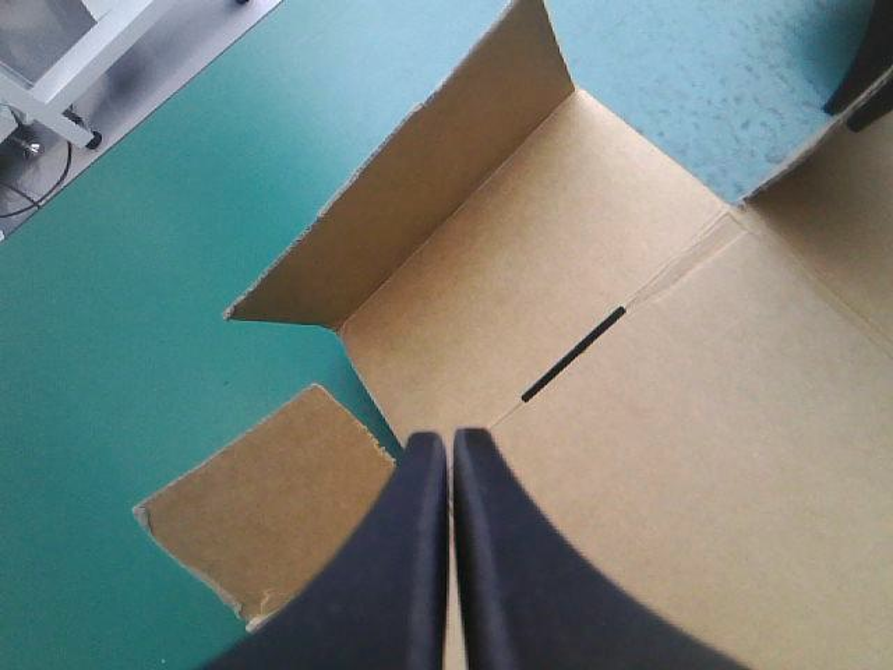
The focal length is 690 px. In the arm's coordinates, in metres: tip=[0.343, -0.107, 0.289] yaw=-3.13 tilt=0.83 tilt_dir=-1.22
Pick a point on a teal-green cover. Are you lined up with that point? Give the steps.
Teal-green cover: pixel (154, 293)
Going straight down, the gripper lands at: (617, 548)
Gap right in the picture: about -0.276 m
Gap up in the picture: about 0.169 m
Picture right, in the arm's axes = (cos(yaw), sin(yaw)) = (cos(-3.13), sin(-3.13)) = (-1.000, -0.012)
Picture up, in the arm's axes = (-sin(yaw), cos(yaw)) = (0.012, -1.000)
Move = gap right * picture right + gap up * picture up = -0.276 * (-1.000, -0.012) + 0.169 * (0.012, -1.000) = (0.278, -0.166) m
Goal = tip + move = (0.343, -0.107) + (0.278, -0.166) = (0.621, -0.273) m
Distance to move = sqrt(0.278^2 + (-0.166)^2) = 0.324 m
Lined up (within 0.02 m)? 0.324 >= 0.02, so no
